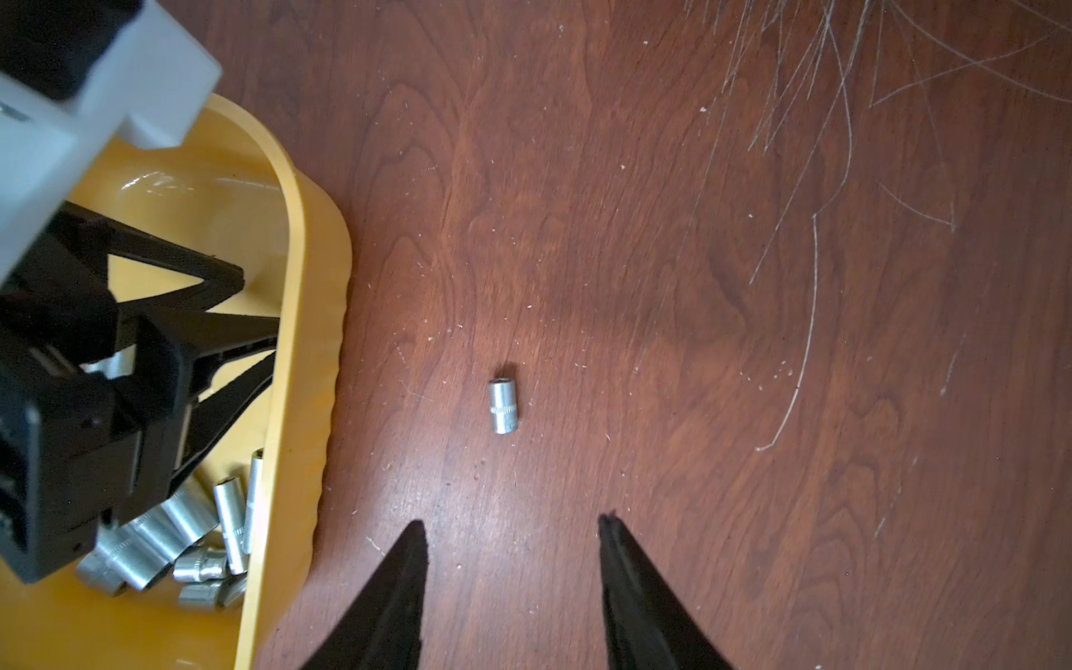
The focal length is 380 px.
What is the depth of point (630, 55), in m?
0.188
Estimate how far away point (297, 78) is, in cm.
19.8
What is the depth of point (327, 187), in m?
0.200
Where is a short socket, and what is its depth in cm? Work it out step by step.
Pixel: (500, 387)
Opposite edges: (500, 378), (506, 433)
Size in pixels = sqrt((506 - 500)^2 + (433 - 378)^2) = 55 px
True size: about 2.6 cm
Depth = focal length * true size / size in pixels = 380 * 2.6 / 55 = 18.0 cm
